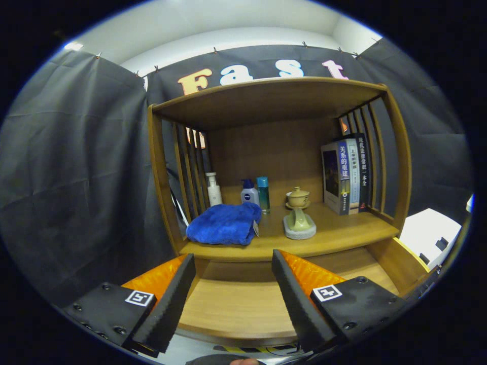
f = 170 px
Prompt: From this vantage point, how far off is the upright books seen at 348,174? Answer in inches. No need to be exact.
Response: 17 in

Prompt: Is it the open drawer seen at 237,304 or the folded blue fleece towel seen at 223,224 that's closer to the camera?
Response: the open drawer

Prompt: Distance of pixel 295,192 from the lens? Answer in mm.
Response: 597 mm

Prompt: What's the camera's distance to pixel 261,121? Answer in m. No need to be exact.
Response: 0.60 m

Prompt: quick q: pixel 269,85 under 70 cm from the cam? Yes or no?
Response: yes

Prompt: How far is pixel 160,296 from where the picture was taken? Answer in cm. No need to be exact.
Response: 7 cm

